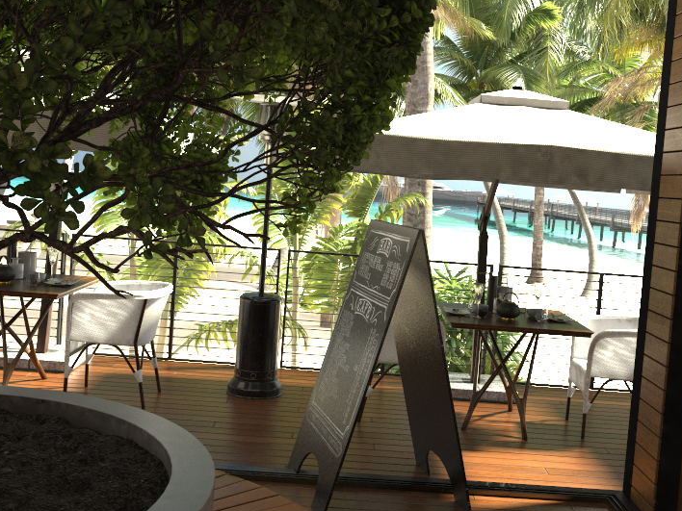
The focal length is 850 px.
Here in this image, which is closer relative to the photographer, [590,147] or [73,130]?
[73,130]

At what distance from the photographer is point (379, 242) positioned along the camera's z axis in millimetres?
4468

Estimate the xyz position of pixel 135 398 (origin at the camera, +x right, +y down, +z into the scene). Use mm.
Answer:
(-1398, 975, 5911)

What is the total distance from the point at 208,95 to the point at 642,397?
9.43 feet

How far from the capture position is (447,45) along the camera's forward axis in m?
34.6

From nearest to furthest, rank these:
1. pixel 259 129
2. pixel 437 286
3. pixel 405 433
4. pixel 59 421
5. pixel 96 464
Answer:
pixel 259 129 < pixel 96 464 < pixel 59 421 < pixel 405 433 < pixel 437 286

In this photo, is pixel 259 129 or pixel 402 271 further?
pixel 402 271

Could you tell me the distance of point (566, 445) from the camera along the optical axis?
5508 millimetres

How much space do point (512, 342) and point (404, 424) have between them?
612 centimetres

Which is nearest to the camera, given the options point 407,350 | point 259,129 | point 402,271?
point 259,129

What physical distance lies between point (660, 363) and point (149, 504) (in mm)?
2997

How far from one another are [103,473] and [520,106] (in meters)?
4.08

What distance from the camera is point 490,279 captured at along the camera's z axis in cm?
601

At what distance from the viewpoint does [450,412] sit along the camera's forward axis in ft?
13.6

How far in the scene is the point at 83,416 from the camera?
2.65 meters

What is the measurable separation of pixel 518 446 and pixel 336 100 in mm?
4377

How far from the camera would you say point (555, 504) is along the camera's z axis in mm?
4449

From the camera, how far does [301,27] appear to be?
124cm

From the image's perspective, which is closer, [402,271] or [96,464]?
[96,464]

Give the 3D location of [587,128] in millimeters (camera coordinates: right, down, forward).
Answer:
(1495, -772, 5113)

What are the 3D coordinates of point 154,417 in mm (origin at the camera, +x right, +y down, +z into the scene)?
(-555, 482, 2591)

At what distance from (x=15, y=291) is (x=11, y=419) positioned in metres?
3.01

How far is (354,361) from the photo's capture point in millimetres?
4264
